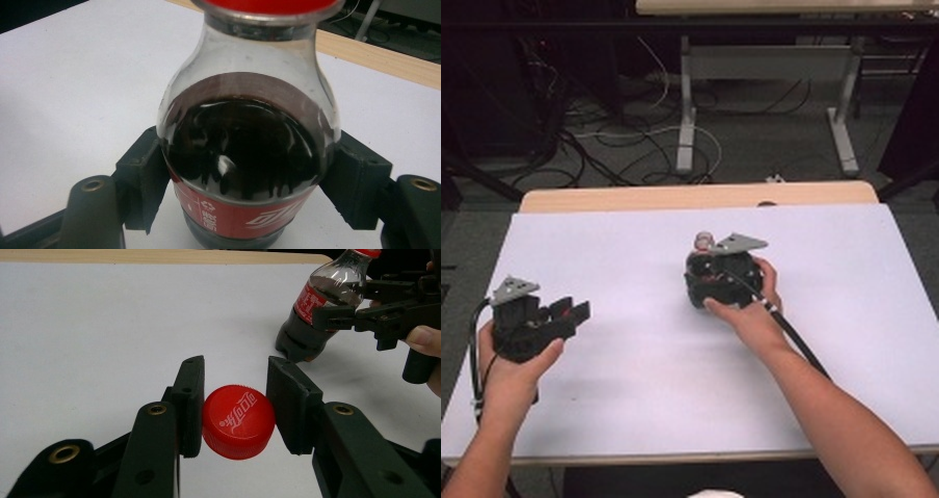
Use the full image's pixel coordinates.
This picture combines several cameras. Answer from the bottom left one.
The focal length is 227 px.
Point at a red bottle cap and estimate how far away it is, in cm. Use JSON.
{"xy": [238, 421], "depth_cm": 8.9}
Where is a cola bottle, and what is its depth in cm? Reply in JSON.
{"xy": [307, 303], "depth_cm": 25.4}
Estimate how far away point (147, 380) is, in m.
0.232
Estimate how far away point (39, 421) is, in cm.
18.5
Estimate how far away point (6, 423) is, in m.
0.178
